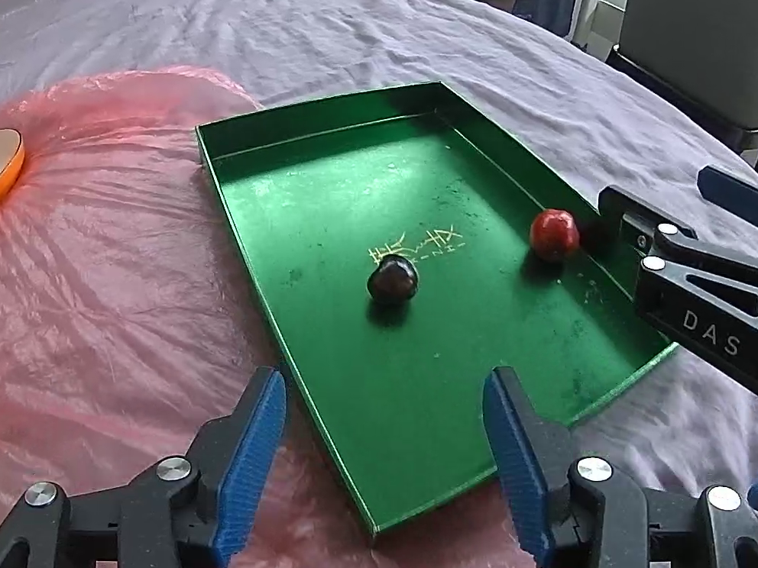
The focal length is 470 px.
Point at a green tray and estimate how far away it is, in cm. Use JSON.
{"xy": [332, 185], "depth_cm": 33.5}
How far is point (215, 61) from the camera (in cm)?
48.9
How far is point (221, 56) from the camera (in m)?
0.497
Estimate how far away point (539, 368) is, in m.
0.239
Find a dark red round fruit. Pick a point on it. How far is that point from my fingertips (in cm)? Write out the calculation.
Where the fingertips would meet: pixel (379, 381), depth ≈ 13.1 cm
Dark red round fruit: pixel (553, 233), depth ≈ 28.0 cm
Ahead = object depth - fingertip depth = 28.0 - 13.1 = 14.9 cm
Right of the fingertips ≈ 10.9 cm
Down from the fingertips ≈ -5.1 cm
Distance = √(ahead² + right² + down²) = √(14.9² + 10.9² + (-5.1)²) = 19.2 cm
